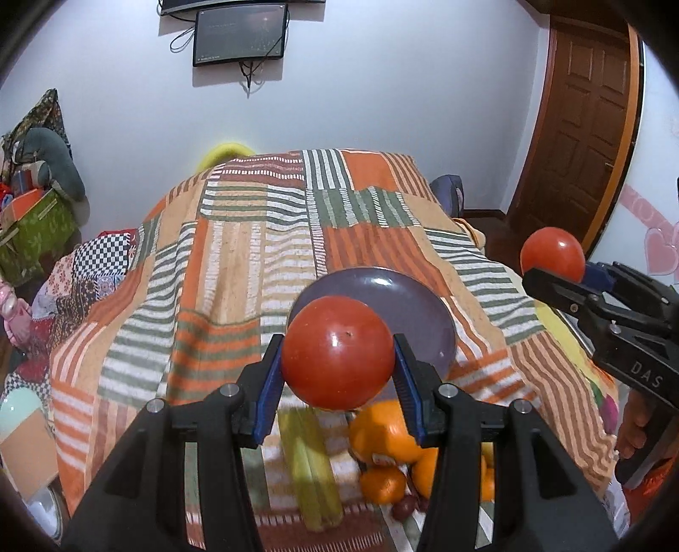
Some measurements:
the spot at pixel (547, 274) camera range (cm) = 11.2
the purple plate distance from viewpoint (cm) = 33.8
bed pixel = (238, 238)
